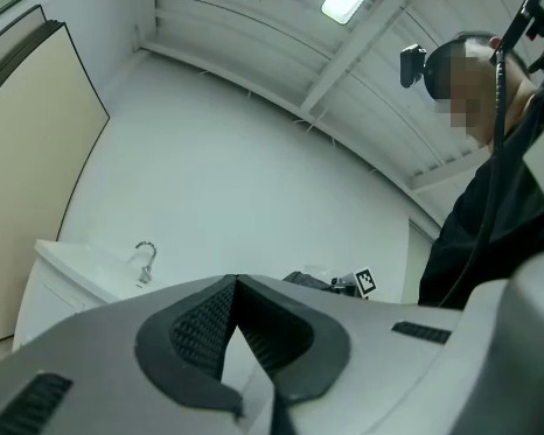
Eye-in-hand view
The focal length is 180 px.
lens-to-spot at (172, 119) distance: 1241mm
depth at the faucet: 965mm
